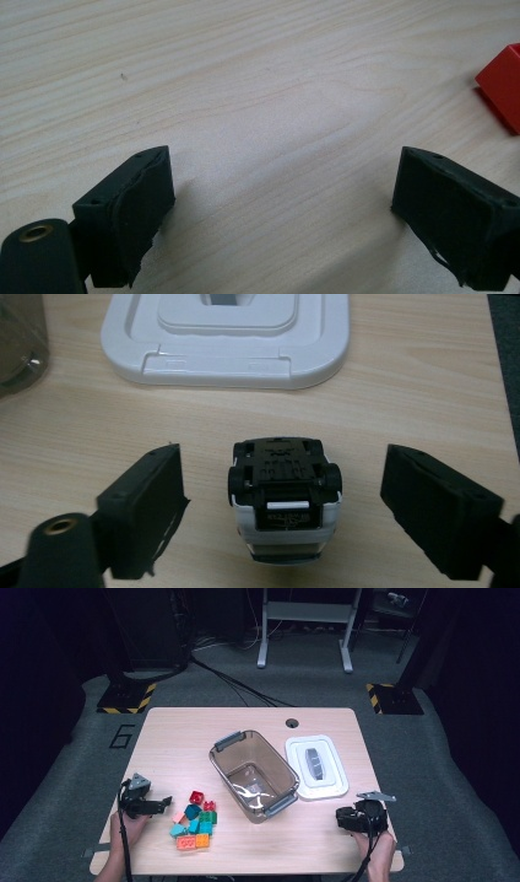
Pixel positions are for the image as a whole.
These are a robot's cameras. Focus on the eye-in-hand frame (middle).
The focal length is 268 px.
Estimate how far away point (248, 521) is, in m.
0.090
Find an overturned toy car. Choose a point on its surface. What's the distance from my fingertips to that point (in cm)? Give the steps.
Where the fingertips would meet: pixel (280, 456), depth ≈ 11.2 cm
Overturned toy car: pixel (283, 499), depth ≈ 8.1 cm
Forward = object depth - fingertip depth = 8.1 - 11.2 = -3.1 cm
Right of the fingertips ≈ -0.1 cm
Down from the fingertips ≈ 1.1 cm
Total distance = sqrt(forward^2 + right^2 + down^2) = sqrt((-3.1)^2 + (-0.1)^2 + 1.1^2) = 3.3 cm
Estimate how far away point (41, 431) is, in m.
0.166
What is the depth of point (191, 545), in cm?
13.8
